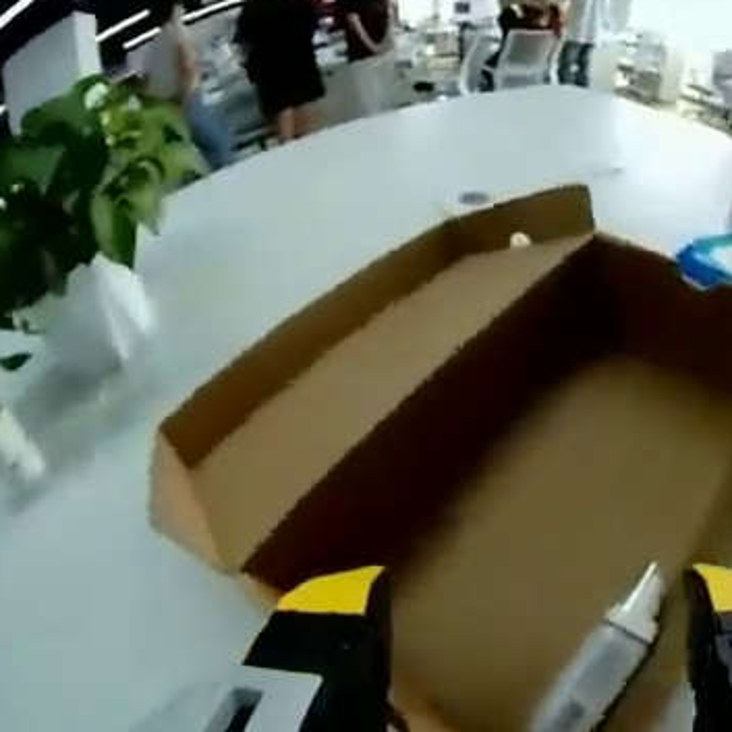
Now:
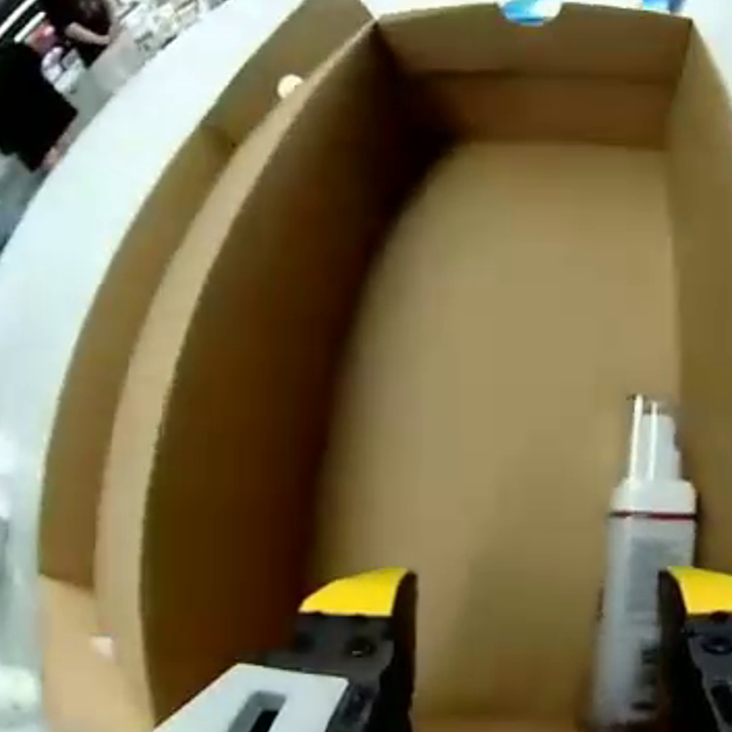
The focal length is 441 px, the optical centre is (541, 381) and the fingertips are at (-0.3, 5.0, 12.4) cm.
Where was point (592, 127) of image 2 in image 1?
[709, 373]
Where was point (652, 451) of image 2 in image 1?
[645, 595]
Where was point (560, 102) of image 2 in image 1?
[695, 348]
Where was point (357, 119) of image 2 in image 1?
[560, 302]
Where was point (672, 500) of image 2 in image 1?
[642, 629]
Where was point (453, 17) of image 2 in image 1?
[645, 257]
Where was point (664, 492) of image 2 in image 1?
[640, 622]
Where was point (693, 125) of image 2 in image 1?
out of view
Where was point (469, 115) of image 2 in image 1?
[636, 330]
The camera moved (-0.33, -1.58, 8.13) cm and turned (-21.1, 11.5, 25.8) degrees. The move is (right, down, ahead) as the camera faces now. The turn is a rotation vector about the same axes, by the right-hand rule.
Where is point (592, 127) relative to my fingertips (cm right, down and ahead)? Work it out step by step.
Same point in image 1: (709, 373)
Lens distortion: too large to triangulate
Estimated depth ≈ 20.9 cm
Right of the camera ≈ 2.7 cm
Down from the camera ≈ -13.7 cm
Offset = (right, down, depth) − fingertips = (2.7, -13.7, 20.9) − (-0.3, 5.0, 12.4) = (3.0, -18.7, 8.5) cm
Between the fingers? no
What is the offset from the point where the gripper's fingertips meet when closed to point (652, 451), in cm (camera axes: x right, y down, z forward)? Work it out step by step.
Same point in image 1: (645, 595)
Lens distortion: too large to triangulate
Estimated depth ≈ 14.9 cm
Right of the camera = (x − centre x) × depth ÷ focal length = (652 − 541) × 14.9 ÷ 441 = 3.8 cm
Down from the camera = (y − centre y) × depth ÷ focal length = (451 − 381) × 14.9 ÷ 441 = 2.4 cm
Offset = (right, down, depth) − fingertips = (3.8, 2.4, 14.9) − (-0.3, 5.0, 12.4) = (4.1, -2.6, 2.5) cm
Between the fingers? no
